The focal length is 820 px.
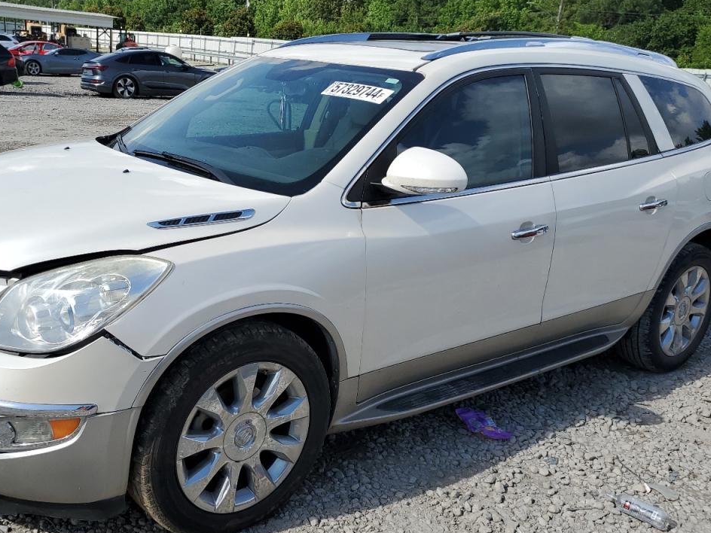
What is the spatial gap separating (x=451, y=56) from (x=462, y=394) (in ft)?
5.19

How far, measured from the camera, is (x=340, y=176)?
3.34m

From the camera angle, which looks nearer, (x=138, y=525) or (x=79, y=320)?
(x=79, y=320)

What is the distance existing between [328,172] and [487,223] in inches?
32.7

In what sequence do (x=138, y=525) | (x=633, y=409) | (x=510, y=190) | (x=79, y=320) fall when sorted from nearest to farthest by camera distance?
(x=79, y=320)
(x=138, y=525)
(x=510, y=190)
(x=633, y=409)

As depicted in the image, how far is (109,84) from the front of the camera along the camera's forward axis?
23478 mm

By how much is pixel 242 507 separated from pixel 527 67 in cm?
253

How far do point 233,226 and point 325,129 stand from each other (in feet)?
2.68

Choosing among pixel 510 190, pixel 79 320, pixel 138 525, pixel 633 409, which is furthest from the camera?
pixel 633 409

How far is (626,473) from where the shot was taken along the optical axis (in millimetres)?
4023

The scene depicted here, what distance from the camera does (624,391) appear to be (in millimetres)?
5044

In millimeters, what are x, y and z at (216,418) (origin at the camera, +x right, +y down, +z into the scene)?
(-510, 556, 2960)

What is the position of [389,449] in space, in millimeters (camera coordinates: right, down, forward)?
(165, 903, 4006)

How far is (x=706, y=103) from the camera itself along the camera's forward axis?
17.7ft

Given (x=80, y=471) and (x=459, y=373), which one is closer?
(x=80, y=471)

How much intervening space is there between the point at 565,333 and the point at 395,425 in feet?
3.49

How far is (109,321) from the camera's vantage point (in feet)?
8.66

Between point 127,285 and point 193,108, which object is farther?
point 193,108

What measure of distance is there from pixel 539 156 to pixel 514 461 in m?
1.50

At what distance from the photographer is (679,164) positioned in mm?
4895

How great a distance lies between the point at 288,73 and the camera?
4.16 m

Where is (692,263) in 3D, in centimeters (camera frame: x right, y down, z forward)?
(206, -2, 513)

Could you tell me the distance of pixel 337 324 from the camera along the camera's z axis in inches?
128
